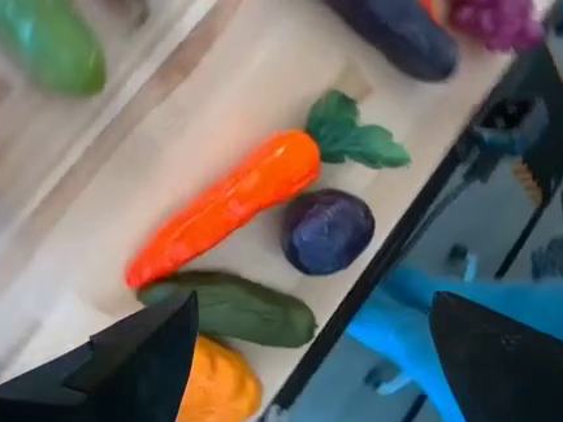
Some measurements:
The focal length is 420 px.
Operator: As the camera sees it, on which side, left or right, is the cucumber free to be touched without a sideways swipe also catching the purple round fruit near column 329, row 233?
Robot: Left
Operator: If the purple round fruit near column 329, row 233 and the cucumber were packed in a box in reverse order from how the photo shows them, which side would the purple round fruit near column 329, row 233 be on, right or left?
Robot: Left
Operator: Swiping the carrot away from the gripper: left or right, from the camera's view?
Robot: Left
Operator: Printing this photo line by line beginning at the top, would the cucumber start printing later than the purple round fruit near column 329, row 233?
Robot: Yes
